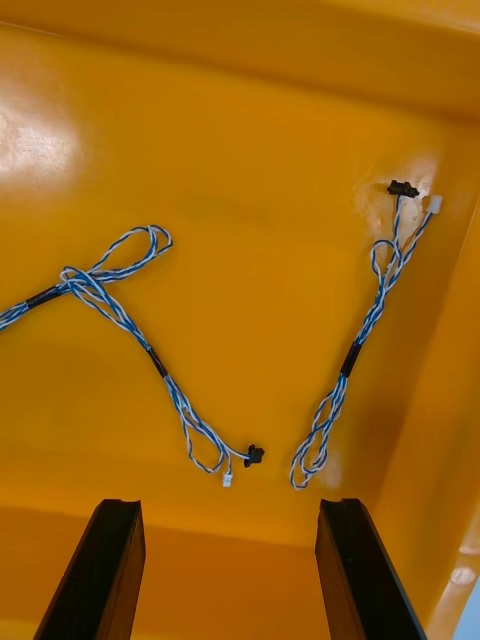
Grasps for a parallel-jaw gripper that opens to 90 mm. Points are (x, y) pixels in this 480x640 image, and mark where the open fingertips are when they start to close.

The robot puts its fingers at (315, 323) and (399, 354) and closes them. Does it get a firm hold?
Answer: Yes

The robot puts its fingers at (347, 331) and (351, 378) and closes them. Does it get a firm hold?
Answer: No

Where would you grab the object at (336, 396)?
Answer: [[326, 348], [373, 361]]

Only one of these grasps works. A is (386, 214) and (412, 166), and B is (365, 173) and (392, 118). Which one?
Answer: A

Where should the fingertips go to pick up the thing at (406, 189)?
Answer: [[385, 215], [411, 163]]

